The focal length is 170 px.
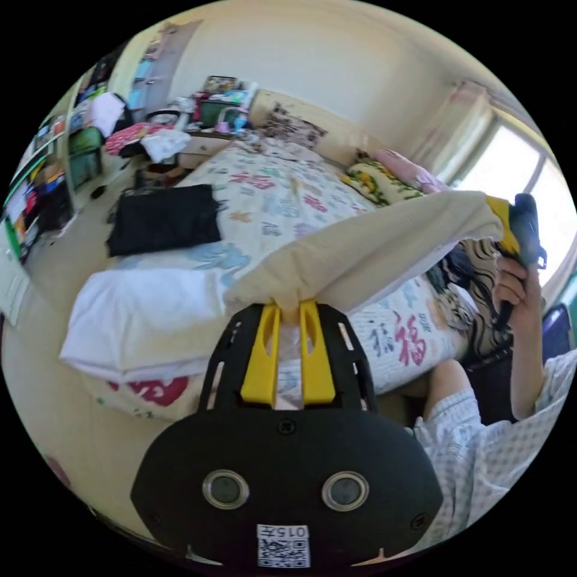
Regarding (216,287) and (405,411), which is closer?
(216,287)

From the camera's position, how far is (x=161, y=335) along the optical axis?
0.244 metres

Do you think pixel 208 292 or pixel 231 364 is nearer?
pixel 231 364

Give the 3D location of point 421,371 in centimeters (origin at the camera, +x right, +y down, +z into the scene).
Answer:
(53.1, 31.1, 51.9)

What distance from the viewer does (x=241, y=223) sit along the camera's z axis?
0.506m

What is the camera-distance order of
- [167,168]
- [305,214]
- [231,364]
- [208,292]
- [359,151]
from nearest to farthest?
[231,364]
[208,292]
[305,214]
[167,168]
[359,151]

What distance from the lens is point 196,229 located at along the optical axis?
0.357 metres

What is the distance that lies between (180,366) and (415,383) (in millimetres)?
889

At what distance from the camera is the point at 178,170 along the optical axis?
3.949ft

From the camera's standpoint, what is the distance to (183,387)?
235mm

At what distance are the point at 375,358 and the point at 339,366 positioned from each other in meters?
0.425

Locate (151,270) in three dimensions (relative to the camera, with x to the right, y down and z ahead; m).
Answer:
(-0.293, -0.051, 0.283)

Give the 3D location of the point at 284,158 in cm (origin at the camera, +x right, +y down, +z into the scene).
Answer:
(-4.8, -119.2, 119.6)

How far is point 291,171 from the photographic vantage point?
1006 millimetres

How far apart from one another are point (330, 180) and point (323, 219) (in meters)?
0.823

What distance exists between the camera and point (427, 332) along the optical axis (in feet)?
1.850

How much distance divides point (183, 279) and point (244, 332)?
1.021ft

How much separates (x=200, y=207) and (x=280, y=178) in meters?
0.689

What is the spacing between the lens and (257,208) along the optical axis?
579 mm

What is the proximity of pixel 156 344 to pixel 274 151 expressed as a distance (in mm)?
1655

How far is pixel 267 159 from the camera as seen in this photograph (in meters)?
1.053

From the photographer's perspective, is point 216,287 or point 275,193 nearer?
point 216,287

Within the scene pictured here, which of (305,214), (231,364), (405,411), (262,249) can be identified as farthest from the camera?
(405,411)
